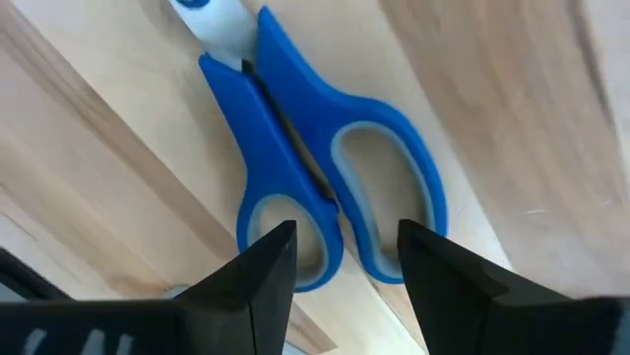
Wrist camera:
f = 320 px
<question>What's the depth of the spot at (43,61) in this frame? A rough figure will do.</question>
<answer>10 cm</answer>
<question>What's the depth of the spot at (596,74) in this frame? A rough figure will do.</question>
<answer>9 cm</answer>
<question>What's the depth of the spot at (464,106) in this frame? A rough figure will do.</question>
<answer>9 cm</answer>
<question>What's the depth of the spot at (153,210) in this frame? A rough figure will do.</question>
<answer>12 cm</answer>
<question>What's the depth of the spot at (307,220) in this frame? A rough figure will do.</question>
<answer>12 cm</answer>
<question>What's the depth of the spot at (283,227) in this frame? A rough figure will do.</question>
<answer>10 cm</answer>
